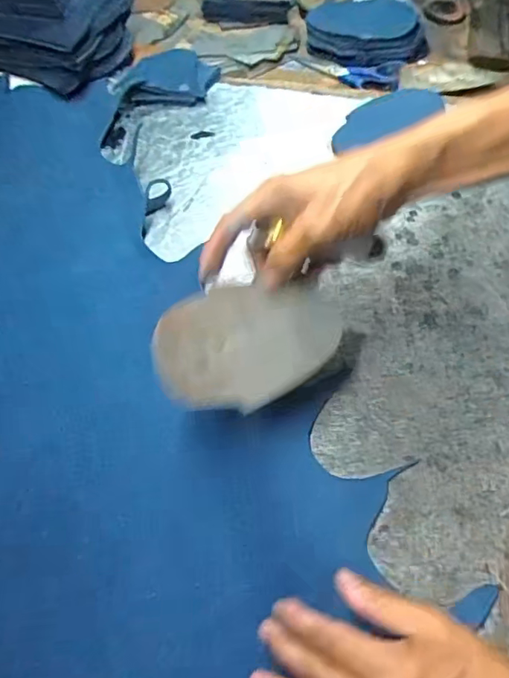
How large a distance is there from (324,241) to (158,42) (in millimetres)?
590

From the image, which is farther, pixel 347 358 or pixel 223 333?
pixel 347 358

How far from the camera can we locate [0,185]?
23.83 inches

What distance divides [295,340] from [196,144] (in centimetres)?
34.2

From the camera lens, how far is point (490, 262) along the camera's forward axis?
49.2 centimetres

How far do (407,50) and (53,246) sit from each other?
0.500 meters

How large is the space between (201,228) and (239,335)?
0.683 ft

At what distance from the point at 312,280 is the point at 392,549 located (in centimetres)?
20.5

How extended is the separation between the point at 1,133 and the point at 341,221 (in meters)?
0.493

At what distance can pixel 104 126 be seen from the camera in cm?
65.3

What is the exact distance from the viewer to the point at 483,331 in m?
0.458

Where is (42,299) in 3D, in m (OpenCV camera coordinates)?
(-0.212, -0.039, 0.527)

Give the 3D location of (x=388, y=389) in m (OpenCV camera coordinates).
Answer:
(0.112, 0.043, 0.443)

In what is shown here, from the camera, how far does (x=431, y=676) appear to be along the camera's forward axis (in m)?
0.276

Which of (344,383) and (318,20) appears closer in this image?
(344,383)

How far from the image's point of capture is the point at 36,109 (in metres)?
0.655

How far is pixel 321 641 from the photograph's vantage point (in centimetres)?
30.6

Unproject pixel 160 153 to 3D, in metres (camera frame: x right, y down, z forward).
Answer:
(-0.111, -0.219, 0.622)

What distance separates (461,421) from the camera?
0.423 m

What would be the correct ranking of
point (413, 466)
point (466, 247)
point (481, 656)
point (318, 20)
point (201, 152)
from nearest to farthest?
point (481, 656), point (413, 466), point (466, 247), point (201, 152), point (318, 20)

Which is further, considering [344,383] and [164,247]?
[164,247]

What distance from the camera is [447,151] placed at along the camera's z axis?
0.337 metres

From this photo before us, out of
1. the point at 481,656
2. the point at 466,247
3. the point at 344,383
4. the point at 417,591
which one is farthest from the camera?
the point at 466,247
